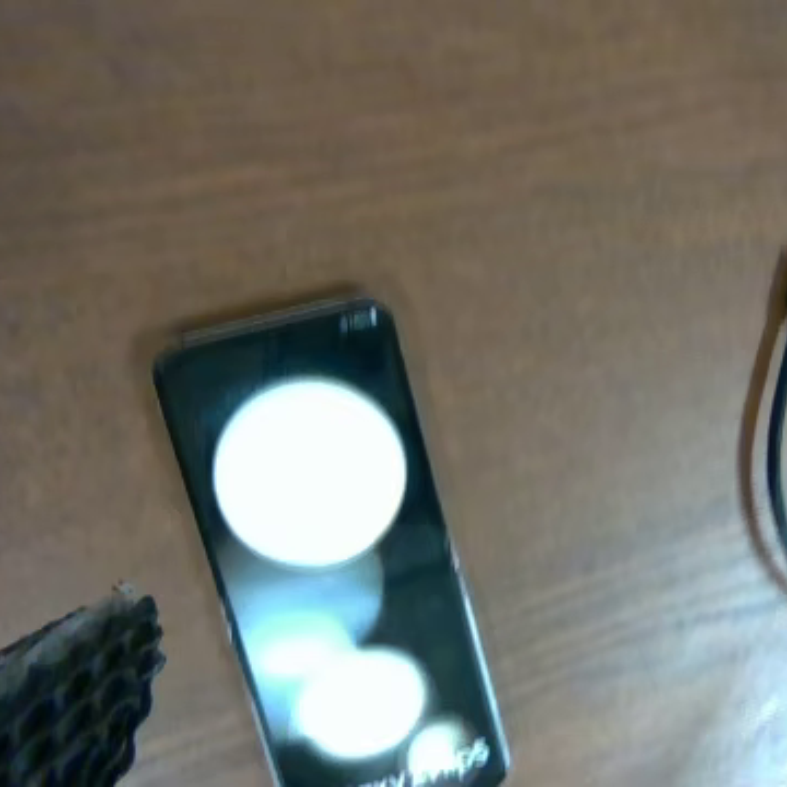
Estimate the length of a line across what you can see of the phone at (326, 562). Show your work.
Actual size: about 7.0 cm
Opposite edges: (219, 591), (447, 530)
Apparent size = sqrt((447 - 219)^2 + (591 - 530)^2) = 236 px
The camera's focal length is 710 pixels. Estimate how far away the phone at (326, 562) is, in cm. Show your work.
Depth = focal length * actual size / apparent size = 710 * 7.0 / 236 = 21.1 cm
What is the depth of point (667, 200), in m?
0.241
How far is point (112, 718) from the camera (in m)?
0.085
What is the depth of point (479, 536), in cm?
23.2
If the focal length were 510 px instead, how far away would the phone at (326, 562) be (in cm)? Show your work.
Depth = focal length * actual size / apparent size = 510 * 7.0 / 236 = 15.1 cm
